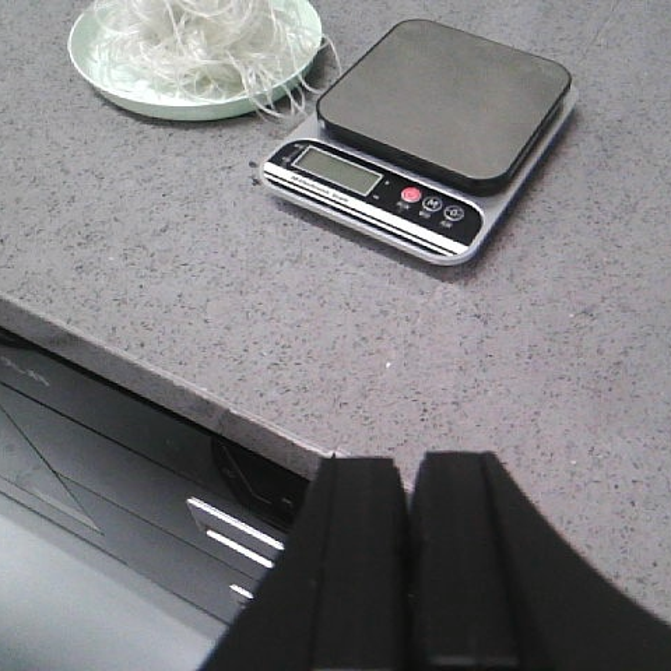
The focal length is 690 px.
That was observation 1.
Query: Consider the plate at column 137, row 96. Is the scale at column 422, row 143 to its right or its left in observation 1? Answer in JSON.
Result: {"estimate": "right"}
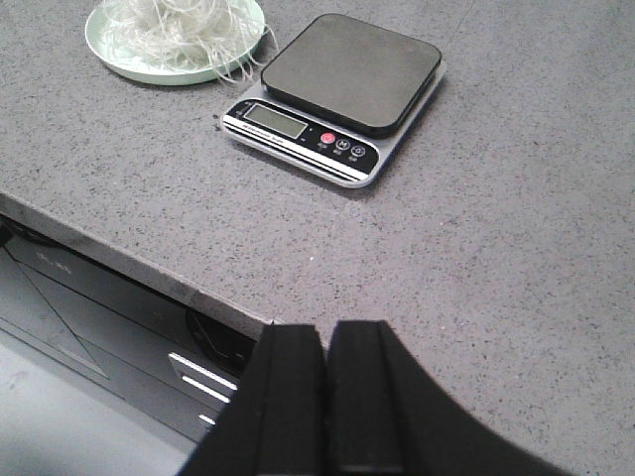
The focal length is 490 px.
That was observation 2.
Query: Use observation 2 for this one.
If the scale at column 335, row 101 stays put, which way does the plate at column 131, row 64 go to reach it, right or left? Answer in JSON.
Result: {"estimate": "right"}
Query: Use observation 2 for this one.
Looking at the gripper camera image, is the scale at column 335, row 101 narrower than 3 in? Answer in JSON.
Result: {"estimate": false}
